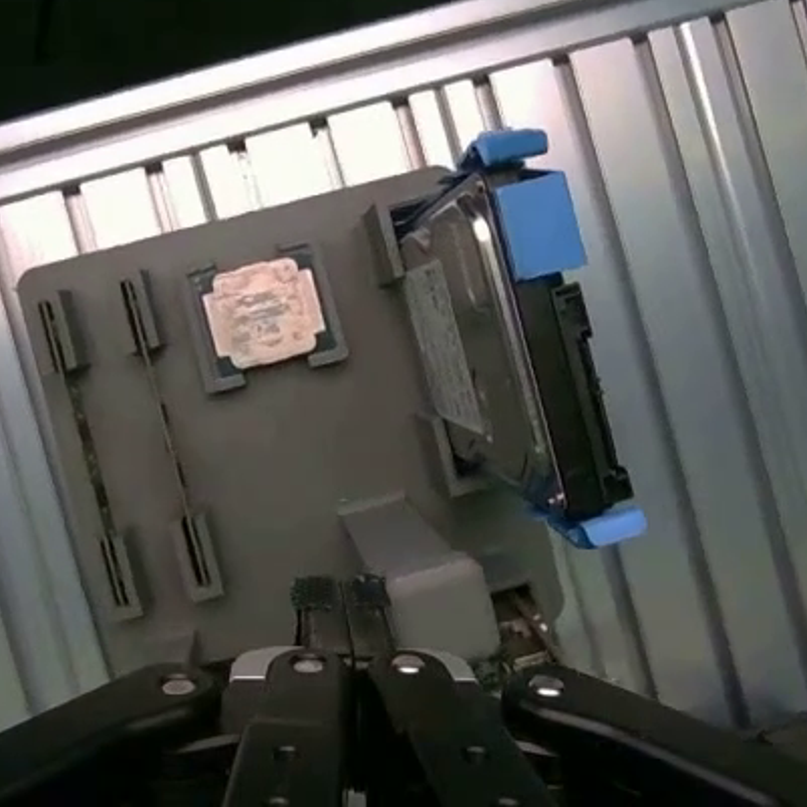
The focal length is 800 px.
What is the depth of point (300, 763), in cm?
8.0
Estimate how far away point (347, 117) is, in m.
0.370
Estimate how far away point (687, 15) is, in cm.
37.5
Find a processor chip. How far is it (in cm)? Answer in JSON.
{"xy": [264, 314], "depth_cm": 34.7}
